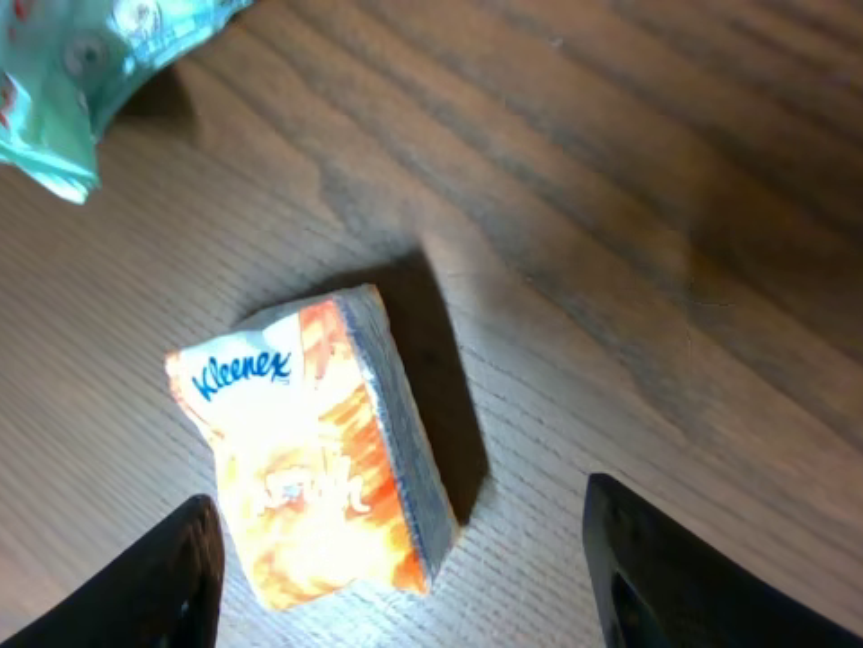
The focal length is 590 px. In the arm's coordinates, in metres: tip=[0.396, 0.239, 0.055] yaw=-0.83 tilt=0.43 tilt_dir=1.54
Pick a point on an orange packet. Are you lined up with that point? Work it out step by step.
Orange packet: pixel (292, 389)
Going straight down, the gripper lands at: (458, 426)
Gap right in the picture ≈ -0.030 m
Gap up in the picture ≈ 0.016 m
Picture right, in the arm's axes = (cos(yaw), sin(yaw)) = (cos(-0.83), sin(-0.83)) = (0.675, -0.738)
Picture up, in the arm's axes = (-sin(yaw), cos(yaw)) = (0.738, 0.675)
Move = gap right × picture right + gap up × picture up = -0.030 × (0.675, -0.738) + 0.016 × (0.738, 0.675) = (-0.008, 0.033) m
Goal = tip + move = (0.396, 0.239) + (-0.008, 0.033) = (0.388, 0.272) m
Length of the move = √((-0.008)² + 0.033²) = 0.034 m
Lined up (within 0.02 m)? 0.034 ≥ 0.02, so no
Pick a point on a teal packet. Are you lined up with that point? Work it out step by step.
Teal packet: pixel (20, 71)
Going straight down, the gripper lands at: (458, 426)
Gap right in the picture ≈ -0.090 m
Gap up in the picture ≈ 0.085 m
Picture right, in the arm's axes = (cos(yaw), sin(yaw)) = (cos(-0.83), sin(-0.83)) = (0.675, -0.738)
Picture up, in the arm's axes = (-sin(yaw), cos(yaw)) = (0.738, 0.675)
Move = gap right × picture right + gap up × picture up = -0.090 × (0.675, -0.738) + 0.085 × (0.738, 0.675) = (0.002, 0.124) m
Goal = tip + move = (0.396, 0.239) + (0.002, 0.124) = (0.398, 0.363) m
Length of the move = √(0.002² + 0.124²) = 0.124 m
Lined up (within 0.02 m)? 0.124 ≥ 0.02, so no
